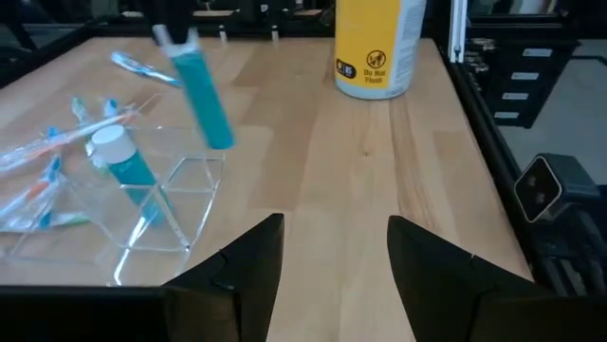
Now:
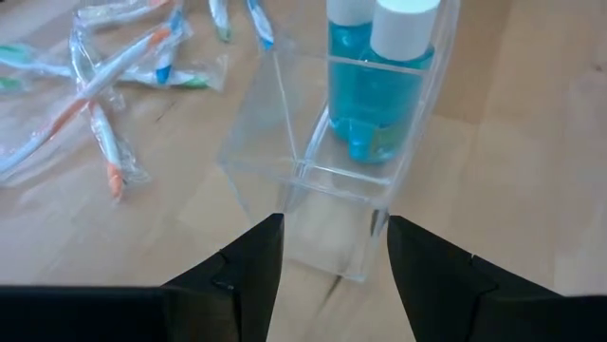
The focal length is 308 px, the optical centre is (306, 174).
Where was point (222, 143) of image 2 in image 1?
[103, 268]
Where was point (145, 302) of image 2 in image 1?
on the gripper
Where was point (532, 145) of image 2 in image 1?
[328, 216]
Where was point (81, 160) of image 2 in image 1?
out of view
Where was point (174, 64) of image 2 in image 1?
[55, 209]
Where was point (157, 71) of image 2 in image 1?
[39, 218]
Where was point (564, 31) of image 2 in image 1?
[347, 132]
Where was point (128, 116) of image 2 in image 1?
[10, 264]
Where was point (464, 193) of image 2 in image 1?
[285, 261]
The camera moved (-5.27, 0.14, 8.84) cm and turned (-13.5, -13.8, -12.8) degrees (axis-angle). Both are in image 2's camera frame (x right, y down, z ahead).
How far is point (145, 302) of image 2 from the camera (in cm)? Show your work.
In image 1: it moves with the camera, so can't triangulate
Depth ≈ 3.5 cm
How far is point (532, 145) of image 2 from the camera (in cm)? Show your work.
In image 1: (328, 216)
Lens distortion: small
With the camera's turn undone = (328, 216) rotated by (13.5, 13.8, 12.8) degrees = (403, 156)
Shift in x = 403 - 532 = -129 px
Pixels from centre = 403 - 306 = 97 px
Depth = (focal length * move right - pixels from centre * move ahead) / shift = (308 * (-5.27) - 97 * 8.84) / (-129) = (-1623.16 - 857.48) / (-129) = -2480.64 / (-129) = 19.2 cm
